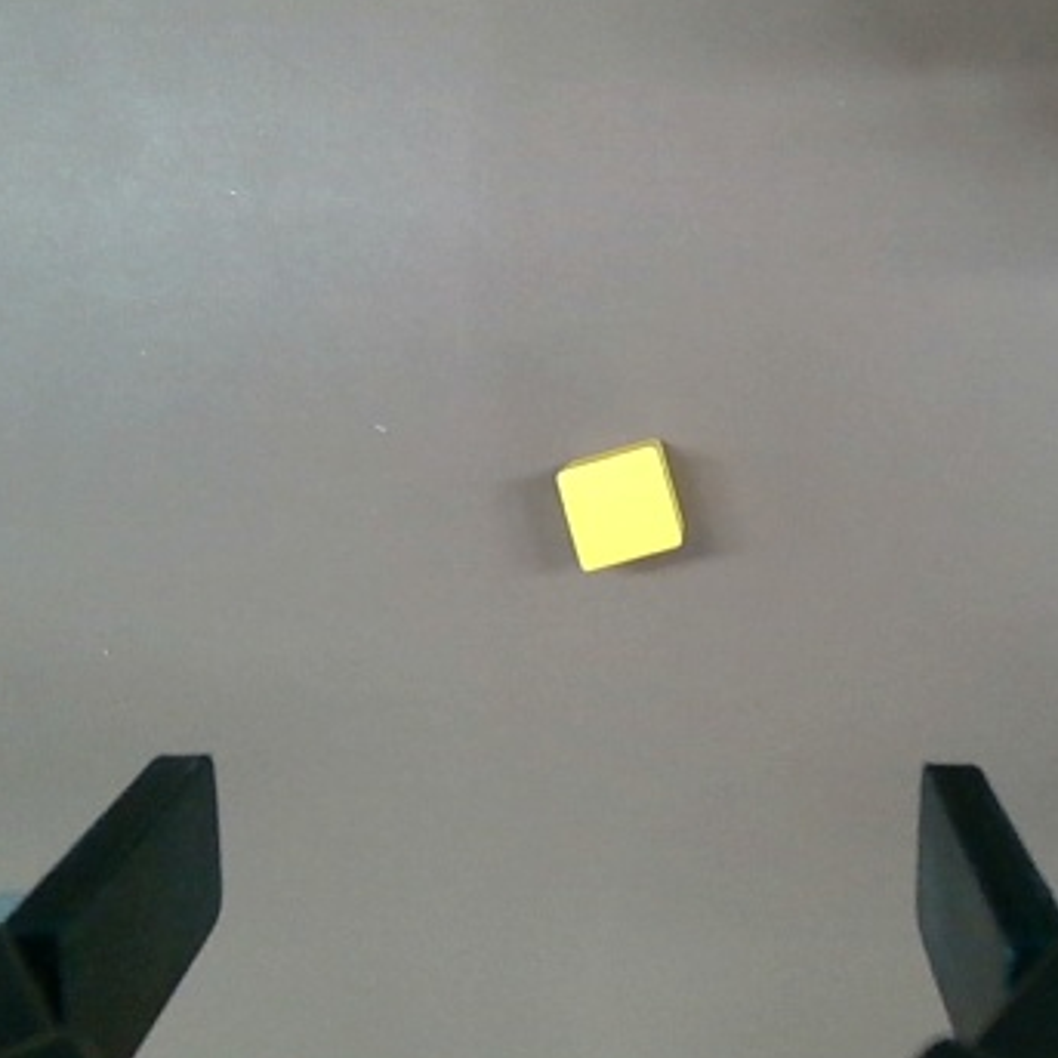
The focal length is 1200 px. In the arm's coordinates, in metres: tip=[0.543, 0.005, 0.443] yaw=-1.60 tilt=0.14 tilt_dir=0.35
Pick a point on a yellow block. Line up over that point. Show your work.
Yellow block: at (621, 495)
Where the gripper would land: (672, 498)
Offset right in the image ≈ -0.023 m
Offset up in the image ≈ 0.002 m
Image right, in the arm's axes = (cos(yaw), sin(yaw)) = (cos(-1.60), sin(-1.60)) = (-0.029, -1.000)
Image up, in the arm's axes = (-sin(yaw), cos(yaw)) = (1.000, -0.029)
Move = offset right × image right + offset up × image up = -0.023 × (-0.029, -1.000) + 0.002 × (1.000, -0.029) = (0.003, 0.023) m
Target = tip + move = (0.543, 0.005) + (0.003, 0.023) = (0.546, 0.028) m
Distance to move = √(0.003² + 0.023²) = 0.023 m
Lined up before moving (within 0.02 m)? 0.023 ≥ 0.02, so no
